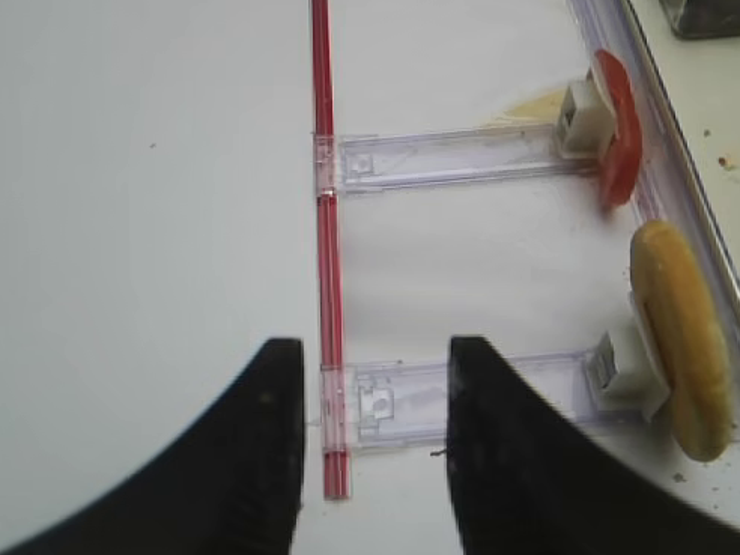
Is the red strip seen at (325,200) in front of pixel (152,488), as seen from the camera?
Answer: no
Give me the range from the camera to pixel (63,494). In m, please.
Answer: 0.329 metres
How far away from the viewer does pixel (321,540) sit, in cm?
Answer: 31.3 centimetres
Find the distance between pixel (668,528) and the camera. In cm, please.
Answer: 6.7 centimetres
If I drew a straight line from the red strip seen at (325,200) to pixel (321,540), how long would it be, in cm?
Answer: 16.8 centimetres
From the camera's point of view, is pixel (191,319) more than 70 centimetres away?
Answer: no
